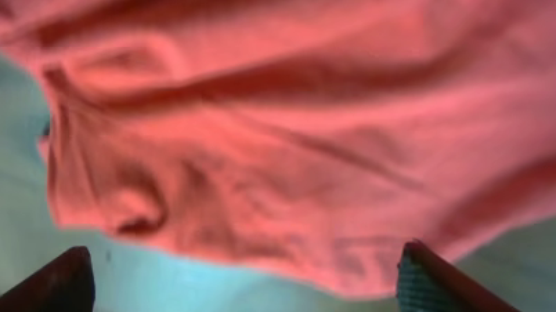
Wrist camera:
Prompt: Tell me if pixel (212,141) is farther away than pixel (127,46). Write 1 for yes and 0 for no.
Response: 1

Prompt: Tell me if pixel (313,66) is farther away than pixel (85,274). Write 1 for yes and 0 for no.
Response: 1

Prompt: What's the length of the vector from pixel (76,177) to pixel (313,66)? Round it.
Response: Close to 12 cm.

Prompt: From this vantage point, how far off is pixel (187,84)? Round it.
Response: I'd estimate 20 cm.

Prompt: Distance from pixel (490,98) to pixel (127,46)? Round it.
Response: Roughly 16 cm in a straight line.

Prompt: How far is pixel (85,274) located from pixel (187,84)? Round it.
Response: ~12 cm

